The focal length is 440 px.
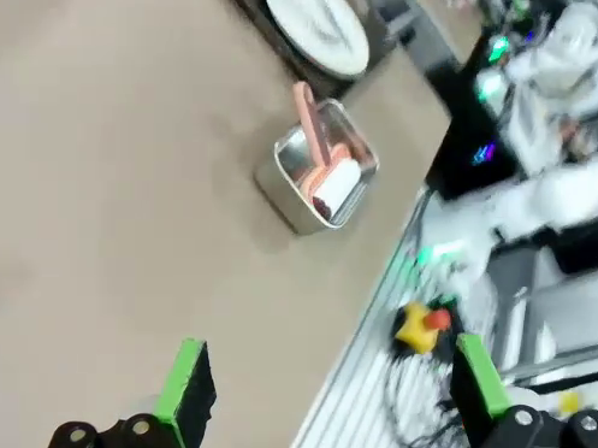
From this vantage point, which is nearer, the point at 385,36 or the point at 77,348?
the point at 77,348

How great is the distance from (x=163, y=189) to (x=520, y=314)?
3.689 ft

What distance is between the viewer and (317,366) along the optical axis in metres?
0.49

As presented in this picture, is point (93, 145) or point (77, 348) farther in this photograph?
point (93, 145)

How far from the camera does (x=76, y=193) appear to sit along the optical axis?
373 millimetres

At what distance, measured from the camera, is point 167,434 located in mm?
90

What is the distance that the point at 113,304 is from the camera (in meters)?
0.37

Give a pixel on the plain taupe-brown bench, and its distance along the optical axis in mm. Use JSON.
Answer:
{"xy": [87, 171], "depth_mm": 386}

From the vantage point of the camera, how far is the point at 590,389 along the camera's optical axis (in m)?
1.43

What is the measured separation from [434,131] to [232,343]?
70.5 cm

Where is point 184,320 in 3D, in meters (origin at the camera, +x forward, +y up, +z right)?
(0.407, -0.093, -0.111)

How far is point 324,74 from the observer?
69.6 centimetres

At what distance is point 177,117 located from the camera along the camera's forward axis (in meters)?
0.48

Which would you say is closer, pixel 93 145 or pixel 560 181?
pixel 93 145

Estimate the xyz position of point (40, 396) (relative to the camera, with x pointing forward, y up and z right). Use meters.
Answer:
(0.295, -0.140, -0.214)

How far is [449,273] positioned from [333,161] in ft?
1.82

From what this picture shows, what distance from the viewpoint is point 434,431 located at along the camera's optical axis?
806 millimetres

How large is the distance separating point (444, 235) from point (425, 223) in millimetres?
64
